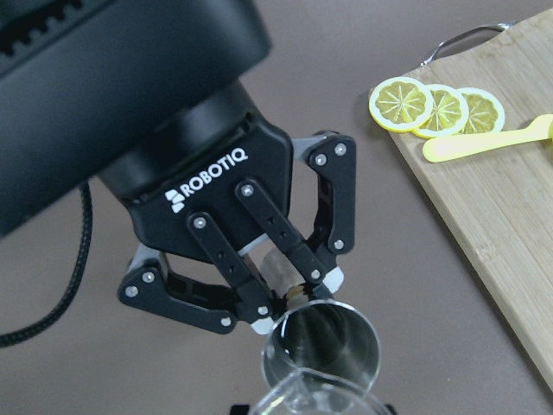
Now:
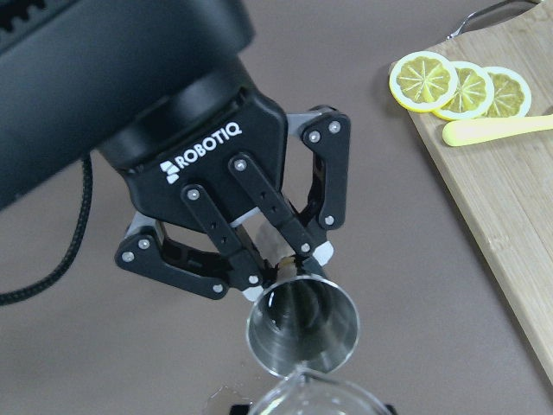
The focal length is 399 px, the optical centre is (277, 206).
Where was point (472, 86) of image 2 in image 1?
[447, 106]
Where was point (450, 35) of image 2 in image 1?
[423, 62]
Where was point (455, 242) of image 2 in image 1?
[444, 255]
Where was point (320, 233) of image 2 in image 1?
moved
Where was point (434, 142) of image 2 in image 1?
[415, 159]
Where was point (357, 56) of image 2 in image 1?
[338, 85]
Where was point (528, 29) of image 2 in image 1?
[496, 54]
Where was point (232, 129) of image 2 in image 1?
moved
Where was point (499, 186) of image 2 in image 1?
[482, 198]
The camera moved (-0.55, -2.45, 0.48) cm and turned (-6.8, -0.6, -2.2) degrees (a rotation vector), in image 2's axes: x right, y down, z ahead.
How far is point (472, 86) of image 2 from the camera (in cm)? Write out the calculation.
In image 1: (447, 106)
Lens distortion: small
With the camera's turn undone = (447, 106) rotated by (6.8, 0.6, 2.2) degrees = (463, 60)
Disparity in y = 60 - 86 = -26 px
Pixels from centre = 60 - 206 = -146 px
Depth = (focal length · move down - pixels from centre · move ahead) / disparity = (399 · (-2.45) - (-146) · 0.48) / (-26) = (-977.55 - (-70.08)) / (-26) = -907.47 / (-26) = 34.9 cm
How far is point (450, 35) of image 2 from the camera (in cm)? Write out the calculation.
In image 1: (423, 62)
Lens distortion: small
With the camera's turn undone = (423, 62) rotated by (6.8, 0.6, 2.2) degrees = (442, 11)
Disparity in y = 11 - 35 = -24 px
Pixels from centre = 11 - 206 = -195 px
Depth = (focal length · move down - pixels from centre · move ahead) / disparity = (399 · (-2.45) - (-195) · 0.48) / (-24) = (-977.55 - (-93.6)) / (-24) = -883.95 / (-24) = 36.8 cm
